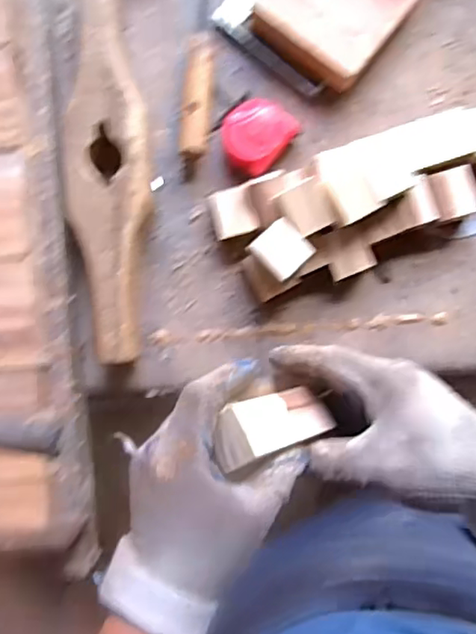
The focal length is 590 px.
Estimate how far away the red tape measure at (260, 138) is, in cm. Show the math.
Endpoints: (280, 104), (228, 166)
Real span ≈ 8.1 cm
Span in pixels = √((280 − 228)² + (166 − 104)²) = 81 px
Distance = focal length × real span ÷ span in pixels = 590 × 8.1 ÷ 81 = 59.0 cm
